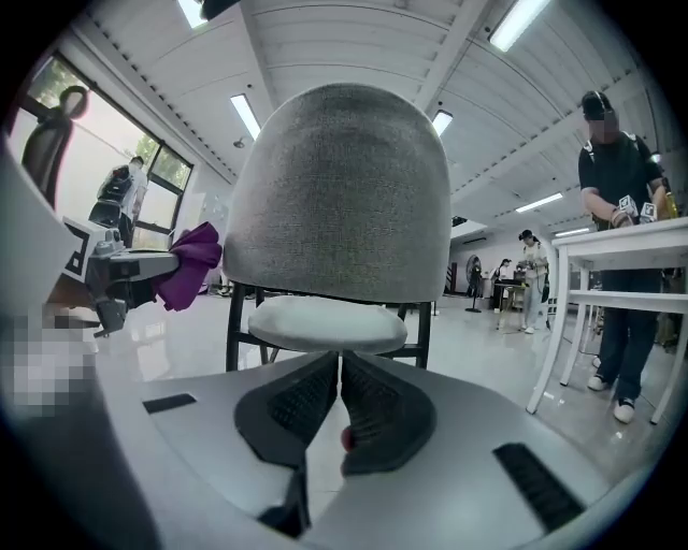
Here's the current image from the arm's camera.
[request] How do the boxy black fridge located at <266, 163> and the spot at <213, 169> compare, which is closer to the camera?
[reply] not in frame
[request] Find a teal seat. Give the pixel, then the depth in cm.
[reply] no teal seat in this image
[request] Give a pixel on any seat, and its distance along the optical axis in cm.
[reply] <328, 322>, 33.6cm
